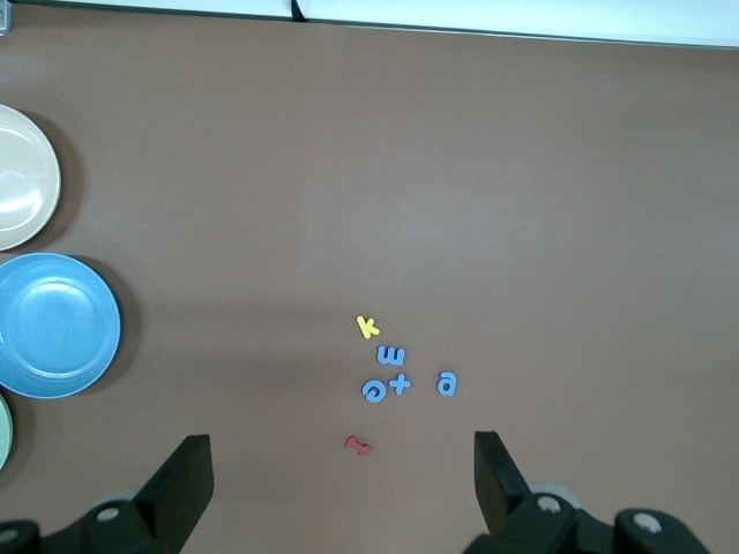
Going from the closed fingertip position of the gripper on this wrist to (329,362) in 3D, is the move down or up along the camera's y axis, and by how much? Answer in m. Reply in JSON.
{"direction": "down", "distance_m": 0.059}

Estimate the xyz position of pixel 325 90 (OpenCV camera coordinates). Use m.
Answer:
(-0.065, -0.259, 0.612)

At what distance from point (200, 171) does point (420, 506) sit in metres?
0.57

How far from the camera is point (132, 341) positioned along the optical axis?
625 mm

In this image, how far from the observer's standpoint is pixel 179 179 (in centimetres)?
61.5

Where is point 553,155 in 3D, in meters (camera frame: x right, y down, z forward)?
(0.253, -0.172, 0.619)

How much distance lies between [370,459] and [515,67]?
0.59 metres

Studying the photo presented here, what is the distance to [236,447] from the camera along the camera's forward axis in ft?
2.08

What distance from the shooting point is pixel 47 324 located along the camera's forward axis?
2.030ft

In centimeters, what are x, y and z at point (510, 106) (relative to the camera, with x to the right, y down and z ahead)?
(19.2, -23.8, 61.5)

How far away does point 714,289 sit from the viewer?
2.069ft

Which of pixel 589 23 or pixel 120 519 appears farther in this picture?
pixel 589 23

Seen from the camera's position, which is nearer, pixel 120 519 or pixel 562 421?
pixel 120 519

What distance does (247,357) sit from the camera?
0.63m

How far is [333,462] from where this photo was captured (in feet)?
2.09

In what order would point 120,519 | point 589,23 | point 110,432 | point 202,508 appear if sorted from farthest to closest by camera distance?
point 110,432, point 589,23, point 202,508, point 120,519

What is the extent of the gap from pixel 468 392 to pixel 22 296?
0.64 metres

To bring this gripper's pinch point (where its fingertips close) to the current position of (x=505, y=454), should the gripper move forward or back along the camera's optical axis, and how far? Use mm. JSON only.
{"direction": "back", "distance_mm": 35}

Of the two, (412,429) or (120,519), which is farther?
(412,429)

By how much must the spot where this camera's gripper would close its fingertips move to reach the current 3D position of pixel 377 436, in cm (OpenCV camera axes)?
(1.8, 16.5, 47.2)

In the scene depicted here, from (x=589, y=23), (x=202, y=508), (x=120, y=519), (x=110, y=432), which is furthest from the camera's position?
(x=110, y=432)

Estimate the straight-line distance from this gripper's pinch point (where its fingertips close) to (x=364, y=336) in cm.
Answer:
46.1

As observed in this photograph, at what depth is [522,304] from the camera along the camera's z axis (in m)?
0.63

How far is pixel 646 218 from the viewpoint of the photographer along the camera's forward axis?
625mm

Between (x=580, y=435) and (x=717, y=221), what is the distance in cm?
36.2

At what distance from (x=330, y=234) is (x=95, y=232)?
328mm

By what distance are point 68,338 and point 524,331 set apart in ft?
2.10
